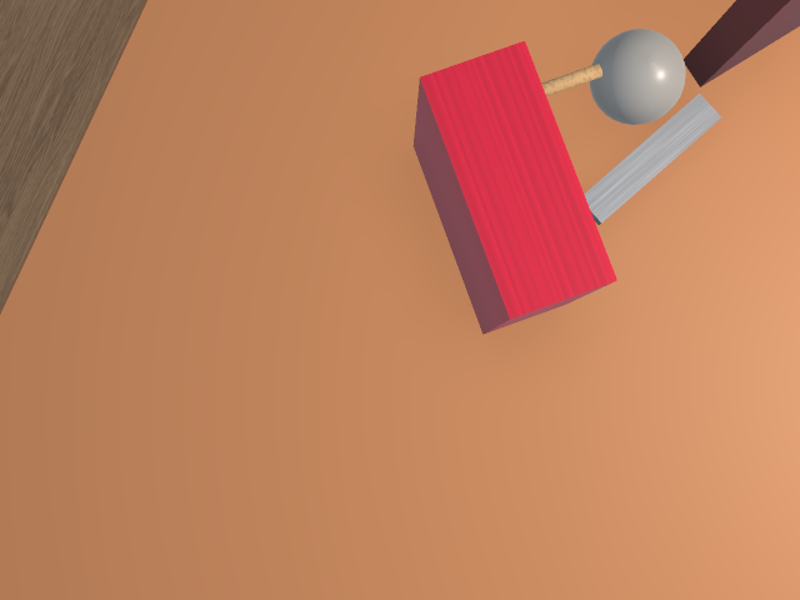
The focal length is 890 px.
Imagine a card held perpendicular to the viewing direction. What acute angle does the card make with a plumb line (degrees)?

84

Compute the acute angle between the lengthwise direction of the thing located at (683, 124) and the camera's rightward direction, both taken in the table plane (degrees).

41

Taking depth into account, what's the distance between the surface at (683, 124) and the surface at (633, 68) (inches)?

2.0

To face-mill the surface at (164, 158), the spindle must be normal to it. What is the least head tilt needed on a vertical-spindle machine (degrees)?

0

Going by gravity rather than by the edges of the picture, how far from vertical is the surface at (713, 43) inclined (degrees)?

0

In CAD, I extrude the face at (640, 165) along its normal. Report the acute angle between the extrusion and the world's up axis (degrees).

0

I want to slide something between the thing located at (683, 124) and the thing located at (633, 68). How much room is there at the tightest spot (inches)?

0.3

